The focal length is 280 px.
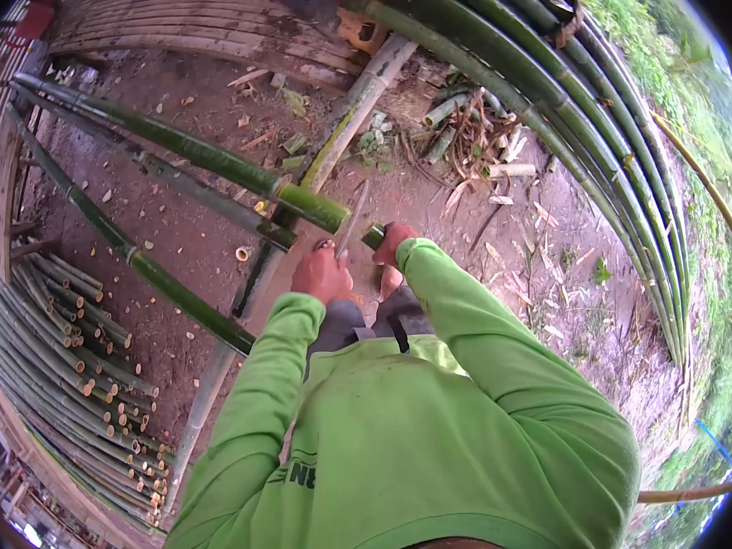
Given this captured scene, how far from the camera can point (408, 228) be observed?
0.561m

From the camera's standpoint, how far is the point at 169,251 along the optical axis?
110.3 centimetres

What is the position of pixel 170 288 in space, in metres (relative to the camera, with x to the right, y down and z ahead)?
(-0.441, 0.033, 0.527)

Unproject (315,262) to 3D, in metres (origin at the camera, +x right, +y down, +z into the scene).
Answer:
(-0.077, -0.018, 0.428)

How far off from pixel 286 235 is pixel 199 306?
10.44 inches

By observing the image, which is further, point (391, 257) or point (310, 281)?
point (391, 257)

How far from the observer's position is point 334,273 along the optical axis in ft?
1.440

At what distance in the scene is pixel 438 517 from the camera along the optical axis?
0.420 feet

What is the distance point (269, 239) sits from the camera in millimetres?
517

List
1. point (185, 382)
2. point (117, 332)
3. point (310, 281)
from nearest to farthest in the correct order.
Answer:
point (310, 281) → point (117, 332) → point (185, 382)

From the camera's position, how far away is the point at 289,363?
0.340 metres

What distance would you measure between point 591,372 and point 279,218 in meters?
2.372

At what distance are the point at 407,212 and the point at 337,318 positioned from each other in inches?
25.80

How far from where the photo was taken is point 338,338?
618mm

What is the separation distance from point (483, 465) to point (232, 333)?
1.874 feet

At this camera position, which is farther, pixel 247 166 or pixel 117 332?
pixel 117 332

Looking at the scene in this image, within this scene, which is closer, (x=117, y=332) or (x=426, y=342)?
(x=426, y=342)

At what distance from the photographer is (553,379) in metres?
0.201

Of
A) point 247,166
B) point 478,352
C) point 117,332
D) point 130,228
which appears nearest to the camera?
point 478,352

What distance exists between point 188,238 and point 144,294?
1.359 feet

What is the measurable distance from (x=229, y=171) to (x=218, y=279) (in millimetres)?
821

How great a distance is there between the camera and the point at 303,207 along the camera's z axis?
0.502 meters

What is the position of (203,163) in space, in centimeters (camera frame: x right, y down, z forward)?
(-31.8, -22.2, 46.2)
